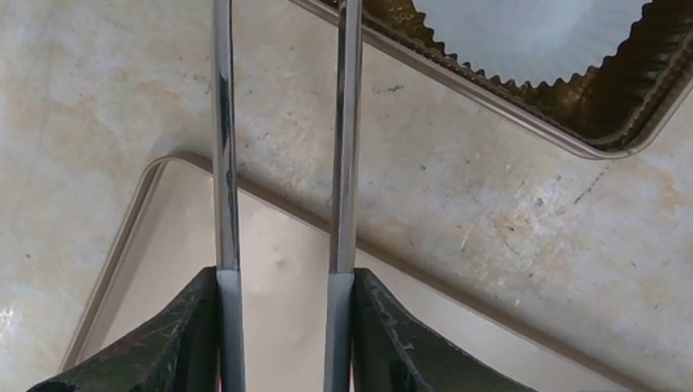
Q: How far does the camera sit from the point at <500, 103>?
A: 0.167 meters
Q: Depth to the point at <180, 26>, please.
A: 0.227 meters
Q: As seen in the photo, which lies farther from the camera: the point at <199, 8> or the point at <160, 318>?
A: the point at <199, 8>
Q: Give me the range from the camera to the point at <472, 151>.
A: 0.228 meters
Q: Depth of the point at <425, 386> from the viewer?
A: 0.075 meters
